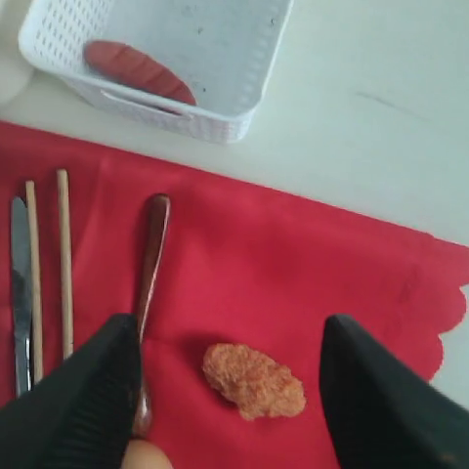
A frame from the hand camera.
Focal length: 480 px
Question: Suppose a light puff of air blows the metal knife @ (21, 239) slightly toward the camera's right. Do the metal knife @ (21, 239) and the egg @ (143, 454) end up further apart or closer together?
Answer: closer together

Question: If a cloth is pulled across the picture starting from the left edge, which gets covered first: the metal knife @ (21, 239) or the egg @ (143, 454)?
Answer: the metal knife

